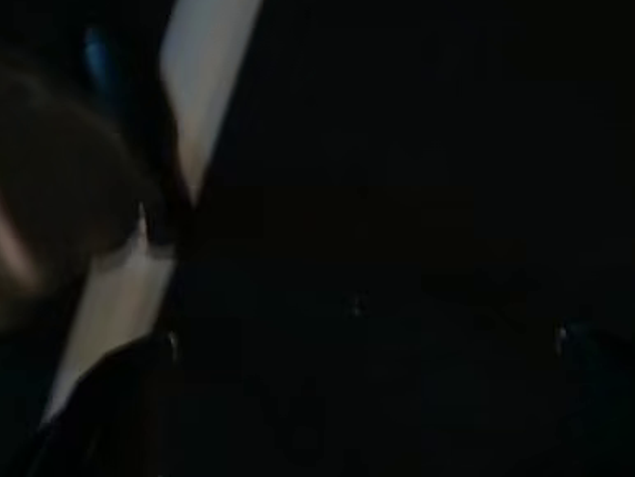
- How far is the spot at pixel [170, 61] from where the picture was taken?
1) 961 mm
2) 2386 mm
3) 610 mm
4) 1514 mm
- 3)
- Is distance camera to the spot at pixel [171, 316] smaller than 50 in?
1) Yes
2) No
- 1)
